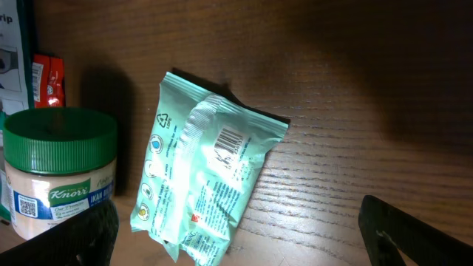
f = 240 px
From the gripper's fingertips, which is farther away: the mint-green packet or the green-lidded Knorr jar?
The green-lidded Knorr jar
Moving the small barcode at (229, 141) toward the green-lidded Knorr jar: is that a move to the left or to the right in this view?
Left
